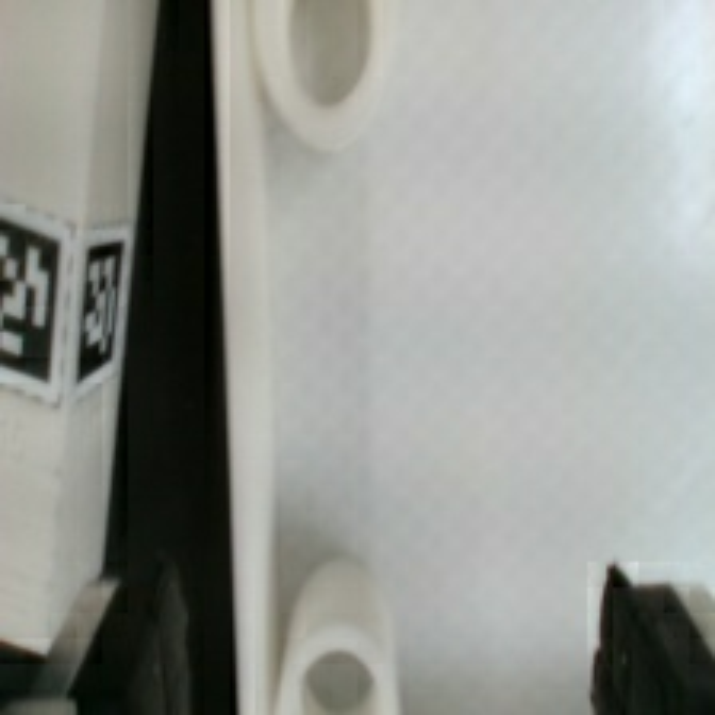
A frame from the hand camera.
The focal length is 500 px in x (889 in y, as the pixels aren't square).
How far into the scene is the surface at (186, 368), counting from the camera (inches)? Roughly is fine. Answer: 6 in
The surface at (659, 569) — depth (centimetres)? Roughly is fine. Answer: 16 cm
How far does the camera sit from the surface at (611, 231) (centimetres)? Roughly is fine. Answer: 15 cm
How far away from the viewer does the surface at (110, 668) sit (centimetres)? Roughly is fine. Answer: 7 cm
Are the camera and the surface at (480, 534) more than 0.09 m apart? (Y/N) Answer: Y
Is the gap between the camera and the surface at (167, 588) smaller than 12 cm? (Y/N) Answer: Y
